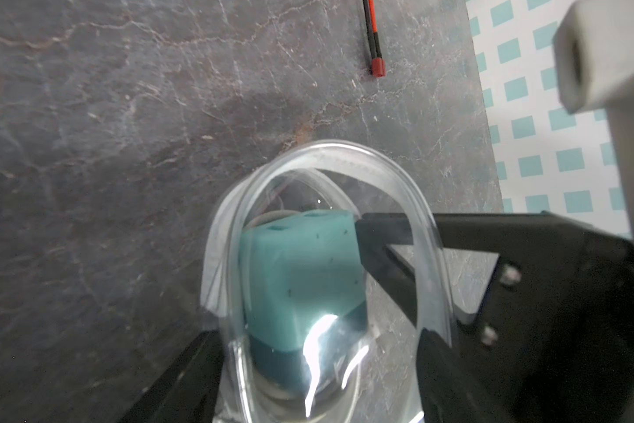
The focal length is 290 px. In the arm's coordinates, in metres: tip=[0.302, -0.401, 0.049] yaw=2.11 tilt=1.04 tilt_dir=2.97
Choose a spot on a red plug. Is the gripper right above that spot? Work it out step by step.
Red plug: at (377, 67)
Going straight down, the gripper lands at: (315, 348)
Error right in the picture ≈ 0.093 m
Error up in the picture ≈ 0.153 m
Picture right, in the arm's axes = (cos(yaw), sin(yaw)) = (cos(2.11), sin(2.11)) = (-0.513, 0.858)
Picture up, in the arm's axes = (-sin(yaw), cos(yaw)) = (-0.858, -0.513)
Move = error right × picture right + error up × picture up = 0.093 × (-0.513, 0.858) + 0.153 × (-0.858, -0.513) = (-0.179, 0.001) m
Goal = tip + move = (0.302, -0.401) + (-0.179, 0.001) = (0.123, -0.400) m
Distance to move = √((-0.179)² + 0.001²) = 0.179 m
Lined up (within 0.02 m)? 0.179 ≥ 0.02, so no
